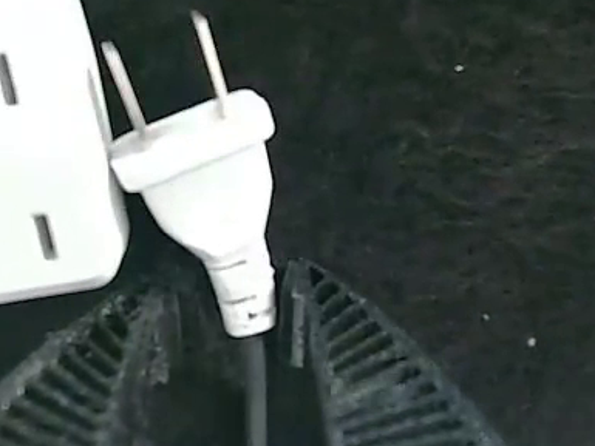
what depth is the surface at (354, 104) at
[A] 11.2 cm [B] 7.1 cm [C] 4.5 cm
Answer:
[A] 11.2 cm
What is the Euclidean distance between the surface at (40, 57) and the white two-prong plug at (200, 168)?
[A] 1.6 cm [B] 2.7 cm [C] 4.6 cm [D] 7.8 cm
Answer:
[B] 2.7 cm
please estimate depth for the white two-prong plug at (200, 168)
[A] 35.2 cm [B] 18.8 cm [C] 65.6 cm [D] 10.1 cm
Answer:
[D] 10.1 cm
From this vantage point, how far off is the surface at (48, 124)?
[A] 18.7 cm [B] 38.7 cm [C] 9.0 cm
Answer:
[C] 9.0 cm
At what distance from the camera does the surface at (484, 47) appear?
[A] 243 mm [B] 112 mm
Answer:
[B] 112 mm
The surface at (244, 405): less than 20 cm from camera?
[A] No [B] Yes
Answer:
[B] Yes
